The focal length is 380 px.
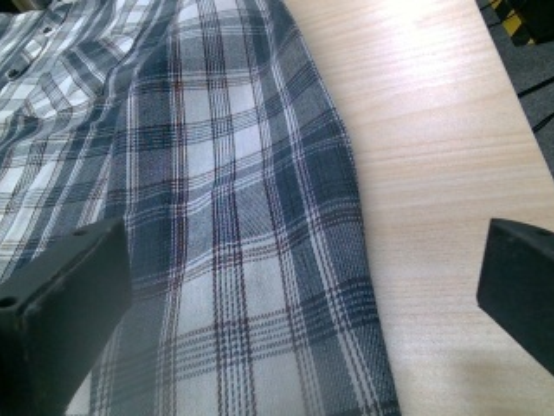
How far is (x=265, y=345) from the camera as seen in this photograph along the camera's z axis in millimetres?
136

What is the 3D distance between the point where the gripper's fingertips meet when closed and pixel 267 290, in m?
0.047

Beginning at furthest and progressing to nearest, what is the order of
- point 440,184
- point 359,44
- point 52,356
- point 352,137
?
point 359,44 > point 352,137 > point 440,184 > point 52,356

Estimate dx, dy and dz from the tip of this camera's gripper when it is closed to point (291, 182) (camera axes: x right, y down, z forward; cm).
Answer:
(0.0, -1.8, 6.3)

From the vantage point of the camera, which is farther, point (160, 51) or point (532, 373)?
point (160, 51)

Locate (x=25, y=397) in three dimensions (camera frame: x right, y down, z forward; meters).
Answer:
(-0.040, 0.030, 0.059)

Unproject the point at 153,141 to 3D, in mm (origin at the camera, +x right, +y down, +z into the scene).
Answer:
(-73, -39, 220)

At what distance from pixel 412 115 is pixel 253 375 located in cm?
14.1

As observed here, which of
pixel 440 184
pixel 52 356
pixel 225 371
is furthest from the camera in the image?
pixel 440 184

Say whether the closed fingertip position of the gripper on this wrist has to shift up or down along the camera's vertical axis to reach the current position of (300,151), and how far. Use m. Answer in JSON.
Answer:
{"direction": "up", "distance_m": 0.034}

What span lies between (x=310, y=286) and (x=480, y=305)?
2.42 inches

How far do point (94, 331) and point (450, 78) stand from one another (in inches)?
7.71

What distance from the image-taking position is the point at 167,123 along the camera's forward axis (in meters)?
0.226

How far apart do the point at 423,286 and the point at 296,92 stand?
126mm

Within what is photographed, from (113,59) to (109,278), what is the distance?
0.305m

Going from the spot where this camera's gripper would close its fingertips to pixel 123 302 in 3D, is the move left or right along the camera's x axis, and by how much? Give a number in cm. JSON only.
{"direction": "left", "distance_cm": 4.5}

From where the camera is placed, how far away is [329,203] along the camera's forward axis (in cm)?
15.9

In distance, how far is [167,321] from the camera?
0.154 metres

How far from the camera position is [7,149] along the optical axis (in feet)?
0.938

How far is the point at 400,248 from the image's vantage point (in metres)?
0.149

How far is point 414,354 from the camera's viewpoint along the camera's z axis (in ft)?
0.411

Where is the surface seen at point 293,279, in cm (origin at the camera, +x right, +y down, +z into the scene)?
(0.7, 2.8, 15.0)

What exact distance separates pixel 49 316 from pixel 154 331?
3.80 inches

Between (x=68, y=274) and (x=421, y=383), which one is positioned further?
(x=421, y=383)

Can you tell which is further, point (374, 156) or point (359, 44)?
point (359, 44)

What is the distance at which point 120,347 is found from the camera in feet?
0.505

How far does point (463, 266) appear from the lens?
13.7 cm
